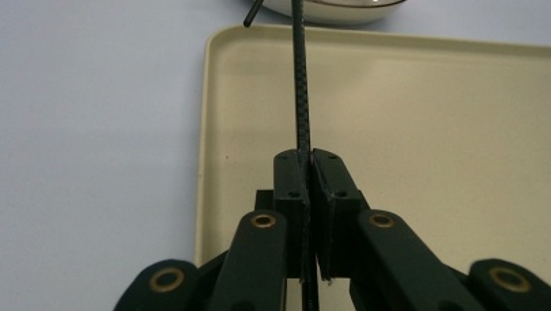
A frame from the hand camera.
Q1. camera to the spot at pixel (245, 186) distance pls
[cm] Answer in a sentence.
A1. The photo places the spot at pixel (245, 186) at a depth of 14.3 centimetres.

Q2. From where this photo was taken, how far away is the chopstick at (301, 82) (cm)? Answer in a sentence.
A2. Seen from the camera, the chopstick at (301, 82) lies at a depth of 12.1 centimetres.

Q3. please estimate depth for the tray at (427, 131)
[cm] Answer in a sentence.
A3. From the lens, the tray at (427, 131) is about 18.8 centimetres away.

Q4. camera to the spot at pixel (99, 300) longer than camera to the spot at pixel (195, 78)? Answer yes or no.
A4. No.

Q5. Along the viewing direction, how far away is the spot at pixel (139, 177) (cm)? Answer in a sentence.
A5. The spot at pixel (139, 177) sits 14.1 centimetres from the camera.

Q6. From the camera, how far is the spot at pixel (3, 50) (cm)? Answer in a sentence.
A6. The distance from the camera to the spot at pixel (3, 50) comes out to 18.4 centimetres.

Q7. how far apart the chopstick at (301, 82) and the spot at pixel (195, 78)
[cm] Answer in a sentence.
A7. The distance from the chopstick at (301, 82) to the spot at pixel (195, 78) is 9.7 centimetres.

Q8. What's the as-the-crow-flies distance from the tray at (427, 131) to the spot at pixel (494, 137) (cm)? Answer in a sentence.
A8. The segment joining the tray at (427, 131) and the spot at pixel (494, 137) has a length of 4.8 centimetres.

